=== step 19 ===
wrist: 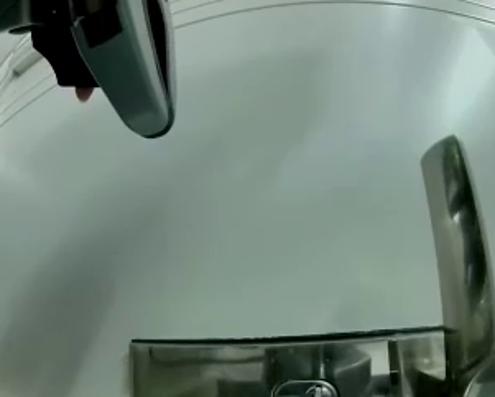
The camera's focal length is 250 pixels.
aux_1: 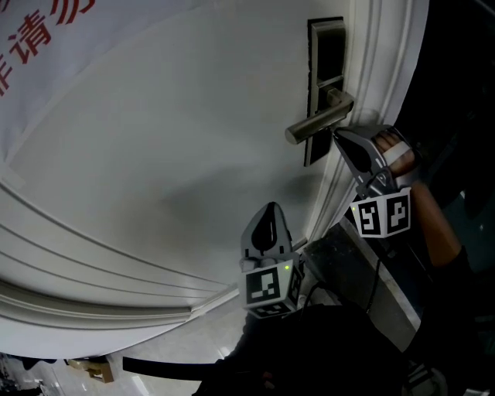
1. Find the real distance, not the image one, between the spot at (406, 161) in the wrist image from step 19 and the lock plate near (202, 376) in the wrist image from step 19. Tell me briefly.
Around 21.5 centimeters.
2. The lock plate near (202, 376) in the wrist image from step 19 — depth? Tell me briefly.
Roughly 13.7 centimeters from the viewpoint.
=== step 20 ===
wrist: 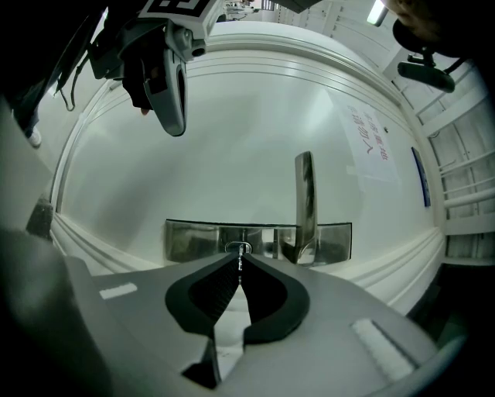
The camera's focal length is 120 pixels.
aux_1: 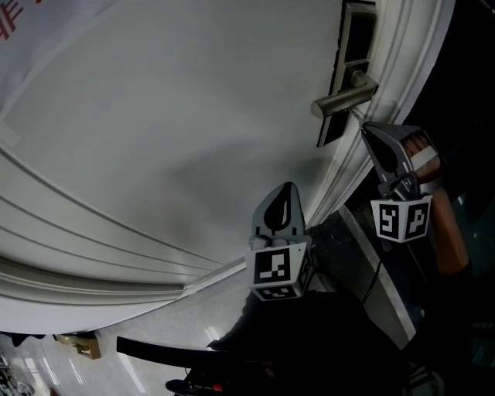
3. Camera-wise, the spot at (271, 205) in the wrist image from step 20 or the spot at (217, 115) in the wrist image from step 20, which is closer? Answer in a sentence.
That's the spot at (271, 205) in the wrist image from step 20.
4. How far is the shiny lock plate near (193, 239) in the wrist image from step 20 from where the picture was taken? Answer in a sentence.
The camera is 16.1 centimeters from the shiny lock plate near (193, 239) in the wrist image from step 20.
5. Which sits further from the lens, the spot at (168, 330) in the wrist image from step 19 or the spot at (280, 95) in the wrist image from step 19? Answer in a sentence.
My answer is the spot at (280, 95) in the wrist image from step 19.
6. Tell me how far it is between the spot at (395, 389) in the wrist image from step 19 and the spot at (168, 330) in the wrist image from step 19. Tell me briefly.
roughly 15.9 centimeters
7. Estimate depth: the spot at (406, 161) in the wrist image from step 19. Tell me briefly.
Approximately 17.1 centimeters.
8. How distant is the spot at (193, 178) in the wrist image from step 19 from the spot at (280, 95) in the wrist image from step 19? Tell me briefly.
Straight line: 11.2 centimeters.
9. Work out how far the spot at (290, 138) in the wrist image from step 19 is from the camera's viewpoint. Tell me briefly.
Around 21.2 centimeters.
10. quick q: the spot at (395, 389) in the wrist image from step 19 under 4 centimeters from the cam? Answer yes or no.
No.
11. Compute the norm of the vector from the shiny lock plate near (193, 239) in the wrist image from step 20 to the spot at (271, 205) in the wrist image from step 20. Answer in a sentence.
It comes to 13.0 centimeters.
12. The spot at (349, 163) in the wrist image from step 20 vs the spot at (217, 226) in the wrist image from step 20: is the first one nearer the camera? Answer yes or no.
No.
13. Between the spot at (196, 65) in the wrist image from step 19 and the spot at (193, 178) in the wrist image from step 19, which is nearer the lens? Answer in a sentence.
That would be the spot at (193, 178) in the wrist image from step 19.
